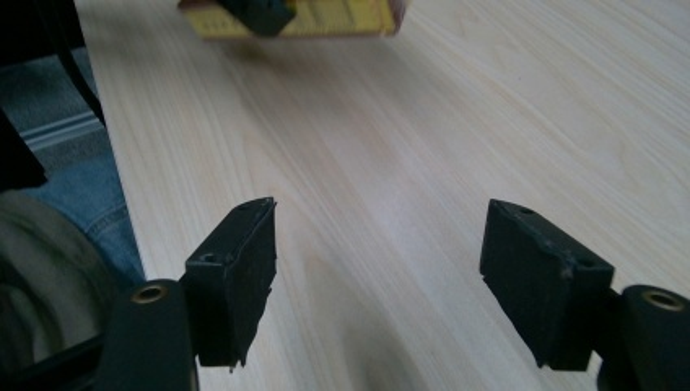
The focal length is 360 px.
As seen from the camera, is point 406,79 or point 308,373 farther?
point 406,79

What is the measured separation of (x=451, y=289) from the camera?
0.155 meters

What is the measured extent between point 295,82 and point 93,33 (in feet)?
0.530

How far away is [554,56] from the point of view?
23.5cm

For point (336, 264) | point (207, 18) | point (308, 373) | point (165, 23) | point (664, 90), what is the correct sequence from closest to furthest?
1. point (308, 373)
2. point (336, 264)
3. point (207, 18)
4. point (664, 90)
5. point (165, 23)

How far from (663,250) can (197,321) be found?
0.200 meters

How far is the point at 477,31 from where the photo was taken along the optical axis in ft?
0.818

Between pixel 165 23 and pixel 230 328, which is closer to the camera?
pixel 230 328

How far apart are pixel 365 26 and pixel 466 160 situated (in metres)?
0.087

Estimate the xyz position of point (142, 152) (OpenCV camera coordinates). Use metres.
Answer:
(-0.113, -0.024, 0.197)

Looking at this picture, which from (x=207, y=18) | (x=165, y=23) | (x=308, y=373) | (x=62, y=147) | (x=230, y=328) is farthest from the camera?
(x=62, y=147)

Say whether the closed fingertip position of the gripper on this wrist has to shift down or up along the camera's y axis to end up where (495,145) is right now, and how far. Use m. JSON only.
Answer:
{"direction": "up", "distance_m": 0.034}

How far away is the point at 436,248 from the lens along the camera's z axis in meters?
0.165

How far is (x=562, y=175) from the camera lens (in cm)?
18.6

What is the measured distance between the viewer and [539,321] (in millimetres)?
76

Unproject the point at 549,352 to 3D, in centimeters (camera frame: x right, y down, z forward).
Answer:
(4.2, 3.2, 7.2)

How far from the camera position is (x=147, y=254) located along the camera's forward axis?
0.543ft

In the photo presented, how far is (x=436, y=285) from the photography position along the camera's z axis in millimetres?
156

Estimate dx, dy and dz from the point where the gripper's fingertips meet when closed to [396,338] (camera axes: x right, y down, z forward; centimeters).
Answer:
(1.2, 5.2, 3.3)

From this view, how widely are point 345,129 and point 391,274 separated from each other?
88 mm

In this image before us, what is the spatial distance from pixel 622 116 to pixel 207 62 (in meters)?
0.261

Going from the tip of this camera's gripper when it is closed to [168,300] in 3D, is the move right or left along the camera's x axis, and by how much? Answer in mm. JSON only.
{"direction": "left", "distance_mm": 41}

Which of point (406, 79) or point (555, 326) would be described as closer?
point (555, 326)

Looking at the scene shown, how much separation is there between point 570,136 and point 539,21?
4.23 inches

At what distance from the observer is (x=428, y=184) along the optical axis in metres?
0.184

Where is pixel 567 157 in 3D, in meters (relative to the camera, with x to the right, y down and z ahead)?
(0.121, -0.021, 0.192)

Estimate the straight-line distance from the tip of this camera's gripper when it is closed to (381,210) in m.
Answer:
0.064
